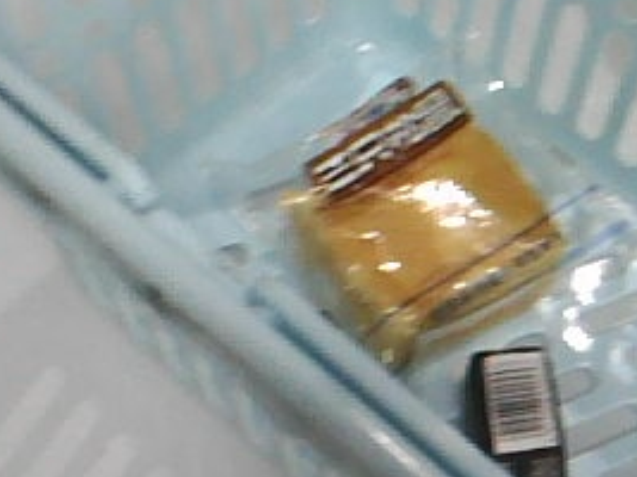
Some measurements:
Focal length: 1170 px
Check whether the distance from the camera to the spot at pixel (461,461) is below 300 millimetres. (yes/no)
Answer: Yes.
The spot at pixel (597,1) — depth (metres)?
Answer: Approx. 0.400 metres.
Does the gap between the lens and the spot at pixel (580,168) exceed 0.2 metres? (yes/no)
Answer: Yes.
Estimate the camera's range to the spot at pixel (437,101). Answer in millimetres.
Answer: Approx. 413 millimetres.
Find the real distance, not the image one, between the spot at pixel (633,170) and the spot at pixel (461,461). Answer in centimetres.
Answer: Approx. 25.2 centimetres.
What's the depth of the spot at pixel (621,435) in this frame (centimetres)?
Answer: Approx. 40.4 centimetres.
